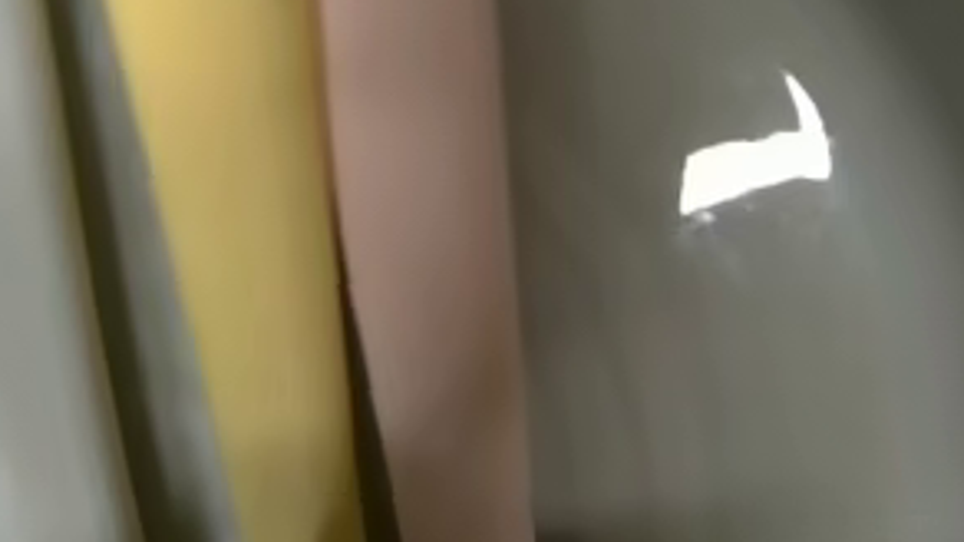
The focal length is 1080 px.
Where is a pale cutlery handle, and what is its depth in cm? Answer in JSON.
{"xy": [397, 147], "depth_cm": 9.0}
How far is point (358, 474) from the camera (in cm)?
9.3
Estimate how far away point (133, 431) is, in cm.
9.9
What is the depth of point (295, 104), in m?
0.090
